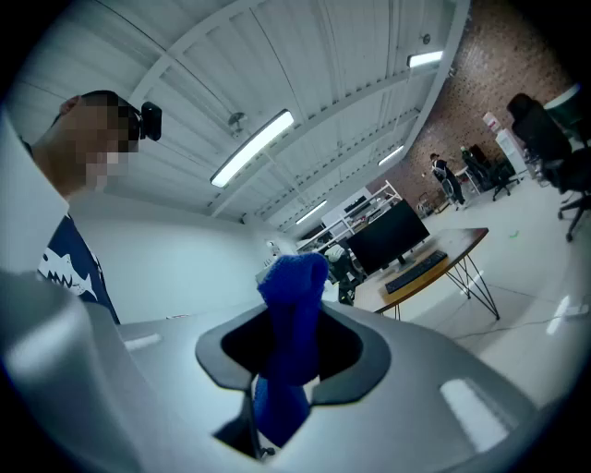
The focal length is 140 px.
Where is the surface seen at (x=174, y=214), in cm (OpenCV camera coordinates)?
(-180.1, -24.5, 164.5)

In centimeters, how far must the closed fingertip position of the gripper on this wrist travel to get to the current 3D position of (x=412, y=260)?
125.8

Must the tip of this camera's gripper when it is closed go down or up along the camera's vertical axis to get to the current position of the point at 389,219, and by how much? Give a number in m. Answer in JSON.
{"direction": "up", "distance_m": 0.153}

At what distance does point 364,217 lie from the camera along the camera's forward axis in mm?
4000

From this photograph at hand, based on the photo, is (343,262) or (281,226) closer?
(343,262)

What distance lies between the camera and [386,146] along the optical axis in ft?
12.343

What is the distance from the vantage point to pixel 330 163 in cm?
322.1

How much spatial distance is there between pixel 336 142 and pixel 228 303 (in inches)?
138.06

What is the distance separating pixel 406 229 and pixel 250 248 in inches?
102.96

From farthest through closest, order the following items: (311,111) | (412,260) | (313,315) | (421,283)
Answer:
1. (311,111)
2. (412,260)
3. (421,283)
4. (313,315)

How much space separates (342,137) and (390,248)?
264.9cm

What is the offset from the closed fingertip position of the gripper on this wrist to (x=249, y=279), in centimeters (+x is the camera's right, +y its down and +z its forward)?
(-78.5, 75.3, 209.9)

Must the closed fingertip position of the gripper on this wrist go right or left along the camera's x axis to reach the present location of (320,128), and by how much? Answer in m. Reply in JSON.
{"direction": "right", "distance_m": 0.425}

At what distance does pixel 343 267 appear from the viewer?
239.9 cm

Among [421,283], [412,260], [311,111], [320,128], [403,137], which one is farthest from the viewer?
[403,137]

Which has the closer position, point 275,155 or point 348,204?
point 275,155

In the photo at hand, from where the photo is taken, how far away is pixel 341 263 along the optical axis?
2.410 m

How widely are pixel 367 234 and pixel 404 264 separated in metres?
0.403

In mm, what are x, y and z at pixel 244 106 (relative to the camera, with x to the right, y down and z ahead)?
(-598, -1419, 1209)

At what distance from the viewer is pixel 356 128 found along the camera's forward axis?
251.0 centimetres

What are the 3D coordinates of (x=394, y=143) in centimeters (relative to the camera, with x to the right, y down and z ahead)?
(342.7, -308.2, 380.4)

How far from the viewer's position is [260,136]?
1.284 metres

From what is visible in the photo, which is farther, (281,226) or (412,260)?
(281,226)

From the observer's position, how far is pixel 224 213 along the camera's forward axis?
2.762 meters

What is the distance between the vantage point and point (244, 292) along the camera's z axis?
6.359ft

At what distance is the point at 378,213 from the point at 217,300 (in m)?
4.556

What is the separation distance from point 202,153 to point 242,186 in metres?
0.767
